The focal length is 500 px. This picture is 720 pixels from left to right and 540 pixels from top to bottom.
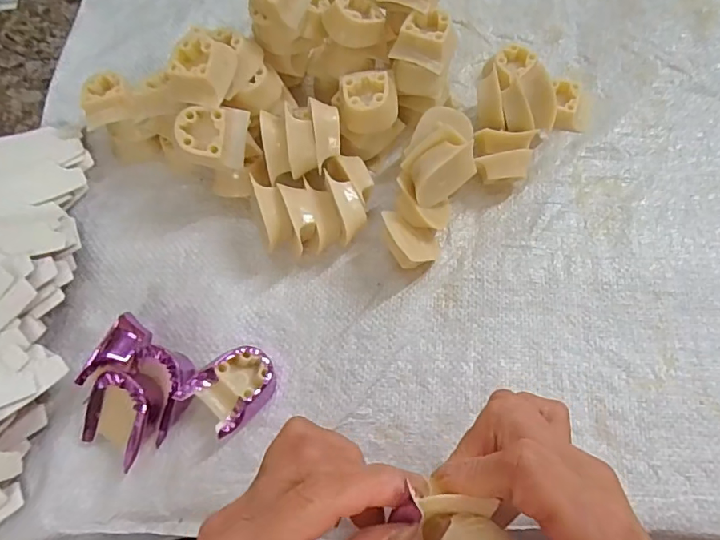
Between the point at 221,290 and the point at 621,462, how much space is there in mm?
271

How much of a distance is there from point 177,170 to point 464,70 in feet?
0.789

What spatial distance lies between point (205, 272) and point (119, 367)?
78 millimetres

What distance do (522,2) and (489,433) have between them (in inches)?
15.34

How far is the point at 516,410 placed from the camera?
0.199 metres

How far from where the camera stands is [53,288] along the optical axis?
324mm

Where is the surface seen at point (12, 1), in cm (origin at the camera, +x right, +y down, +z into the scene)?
(-31.3, -24.3, 47.5)

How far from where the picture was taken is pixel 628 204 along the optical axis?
34.4 cm

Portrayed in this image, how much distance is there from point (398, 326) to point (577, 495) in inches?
6.94

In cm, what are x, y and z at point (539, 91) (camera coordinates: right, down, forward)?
(12.5, -12.4, 33.5)

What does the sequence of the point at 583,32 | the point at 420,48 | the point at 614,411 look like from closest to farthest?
the point at 614,411 < the point at 420,48 < the point at 583,32

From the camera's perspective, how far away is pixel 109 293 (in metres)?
0.346

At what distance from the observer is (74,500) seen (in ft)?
0.977

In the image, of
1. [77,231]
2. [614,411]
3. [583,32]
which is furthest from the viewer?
[583,32]

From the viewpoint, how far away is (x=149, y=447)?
303mm

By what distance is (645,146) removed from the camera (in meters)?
0.359

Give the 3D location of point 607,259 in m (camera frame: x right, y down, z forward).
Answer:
(0.172, -0.007, 0.330)

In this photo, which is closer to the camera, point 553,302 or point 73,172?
point 553,302

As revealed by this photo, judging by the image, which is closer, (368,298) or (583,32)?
(368,298)

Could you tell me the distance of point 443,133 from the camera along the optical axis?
0.301m

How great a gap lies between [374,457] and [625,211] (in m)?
0.242

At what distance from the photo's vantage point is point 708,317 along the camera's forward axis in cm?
30.8

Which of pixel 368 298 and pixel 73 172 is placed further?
pixel 73 172
